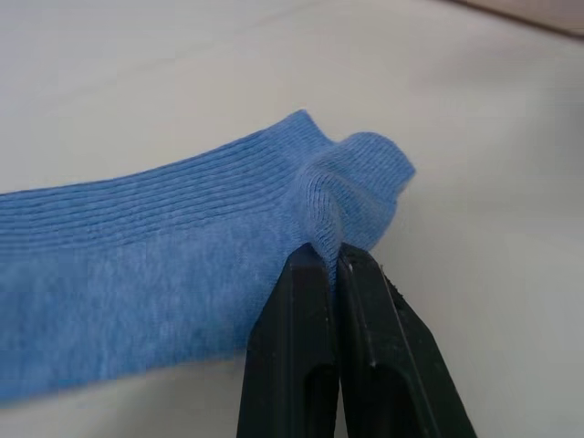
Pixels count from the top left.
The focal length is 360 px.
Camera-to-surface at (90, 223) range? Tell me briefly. Depth: 11.0 cm.
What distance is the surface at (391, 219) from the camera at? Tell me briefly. Roughly 11.5 cm.
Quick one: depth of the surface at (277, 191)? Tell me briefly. 11.7 cm from the camera.
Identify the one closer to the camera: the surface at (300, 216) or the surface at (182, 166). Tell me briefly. the surface at (300, 216)
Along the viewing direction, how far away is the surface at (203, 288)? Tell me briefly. Around 9.2 cm.
